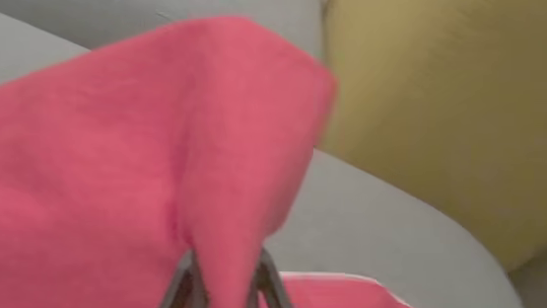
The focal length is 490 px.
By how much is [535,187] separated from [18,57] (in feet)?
1.680

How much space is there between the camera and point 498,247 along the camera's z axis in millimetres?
602

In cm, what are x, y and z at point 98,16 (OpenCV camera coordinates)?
(-18.5, -14.4, 51.7)

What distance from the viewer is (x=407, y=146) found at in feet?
1.741

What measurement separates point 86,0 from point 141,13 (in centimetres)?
5.8

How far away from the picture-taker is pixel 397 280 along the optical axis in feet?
1.140

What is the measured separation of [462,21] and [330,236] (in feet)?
0.832

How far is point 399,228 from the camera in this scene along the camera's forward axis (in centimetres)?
41.3

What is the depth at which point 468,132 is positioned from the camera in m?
0.510

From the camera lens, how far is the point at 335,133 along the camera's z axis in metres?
0.583

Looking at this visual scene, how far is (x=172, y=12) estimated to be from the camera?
544 millimetres

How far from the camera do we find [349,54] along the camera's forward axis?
2.090ft

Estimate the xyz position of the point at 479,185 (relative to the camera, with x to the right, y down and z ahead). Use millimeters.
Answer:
(218, 35, 544)

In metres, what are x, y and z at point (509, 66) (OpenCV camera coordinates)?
(0.209, -0.076, 0.472)

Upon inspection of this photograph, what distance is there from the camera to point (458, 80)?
49.0 centimetres
